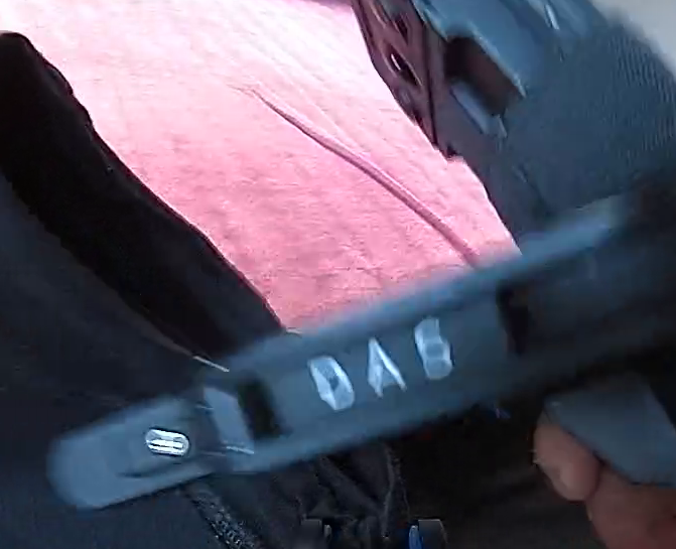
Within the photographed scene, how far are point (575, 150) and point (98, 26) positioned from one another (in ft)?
2.04

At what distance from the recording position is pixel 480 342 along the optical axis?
71mm

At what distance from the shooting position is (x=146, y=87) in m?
0.50

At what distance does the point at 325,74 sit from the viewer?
26.89 inches

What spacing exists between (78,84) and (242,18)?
0.35 meters

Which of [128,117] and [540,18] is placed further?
[128,117]

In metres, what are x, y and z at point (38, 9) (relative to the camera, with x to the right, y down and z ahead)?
(-0.322, -0.297, 0.579)

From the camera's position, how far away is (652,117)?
0.08 m

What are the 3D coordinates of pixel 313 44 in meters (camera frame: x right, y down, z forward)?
(-0.033, -0.297, 0.765)

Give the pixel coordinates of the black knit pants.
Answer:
(30, 372)

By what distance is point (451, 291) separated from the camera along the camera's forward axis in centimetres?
7.1

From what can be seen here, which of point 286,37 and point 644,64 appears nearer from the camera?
point 644,64

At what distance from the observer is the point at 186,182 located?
0.40 metres

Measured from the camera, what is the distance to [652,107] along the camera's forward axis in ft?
0.25

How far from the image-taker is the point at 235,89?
21.85 inches

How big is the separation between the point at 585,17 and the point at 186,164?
0.37 meters

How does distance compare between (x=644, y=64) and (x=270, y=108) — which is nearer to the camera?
(x=644, y=64)

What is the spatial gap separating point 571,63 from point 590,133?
1.1 centimetres
